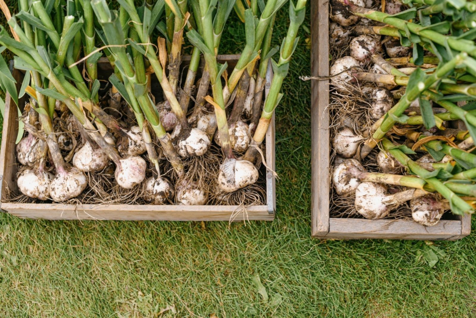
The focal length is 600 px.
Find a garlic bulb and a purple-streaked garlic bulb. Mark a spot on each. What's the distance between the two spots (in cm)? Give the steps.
Garlic bulb: at (236, 174), depth ≈ 90.5 cm
Purple-streaked garlic bulb: at (67, 183), depth ≈ 93.7 cm
Gap in the image plane ≈ 26.6 cm
Depth gap = 93.7 - 90.5 = 3.2 cm
Straight-line distance = √(gap in the image plane² + depth gap²) = √(26.6² + 3.2²) = 26.8 cm
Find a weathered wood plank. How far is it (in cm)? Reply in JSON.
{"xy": [392, 229], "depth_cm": 91.9}
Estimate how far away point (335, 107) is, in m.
0.946
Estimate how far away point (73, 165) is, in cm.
97.1
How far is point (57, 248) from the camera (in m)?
1.077
